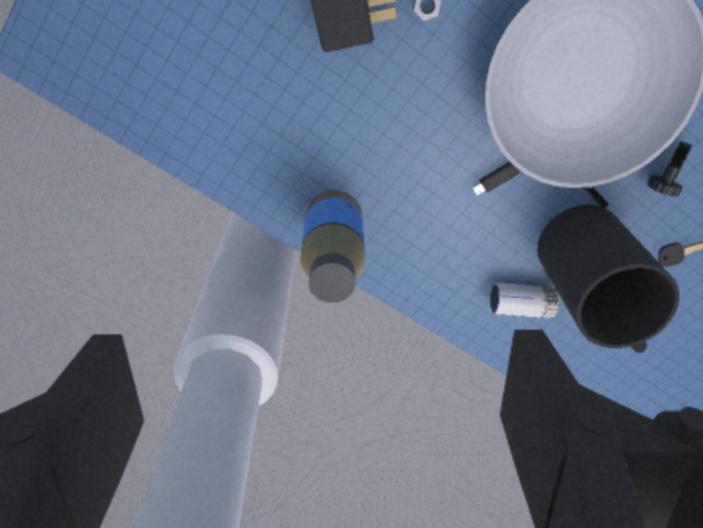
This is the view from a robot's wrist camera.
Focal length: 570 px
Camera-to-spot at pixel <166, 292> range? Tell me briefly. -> It's 1.236 m away.
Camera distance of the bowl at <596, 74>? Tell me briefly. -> I'd estimate 0.390 m.
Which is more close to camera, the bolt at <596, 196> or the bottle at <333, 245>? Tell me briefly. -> Pretty sure it's the bottle.
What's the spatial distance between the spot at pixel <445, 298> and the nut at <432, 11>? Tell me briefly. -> Just about 0.233 m.
